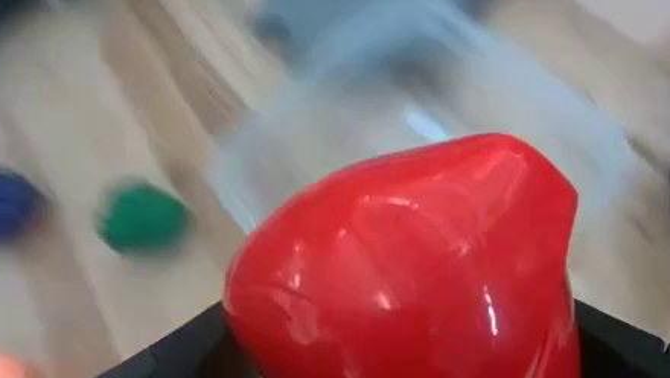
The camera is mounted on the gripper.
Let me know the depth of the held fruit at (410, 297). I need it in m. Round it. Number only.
0.06
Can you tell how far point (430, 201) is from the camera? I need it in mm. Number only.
71
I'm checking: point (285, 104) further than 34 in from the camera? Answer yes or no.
no
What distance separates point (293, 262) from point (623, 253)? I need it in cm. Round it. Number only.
26
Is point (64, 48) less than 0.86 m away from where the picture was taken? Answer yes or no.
yes
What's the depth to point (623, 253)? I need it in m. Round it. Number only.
0.27
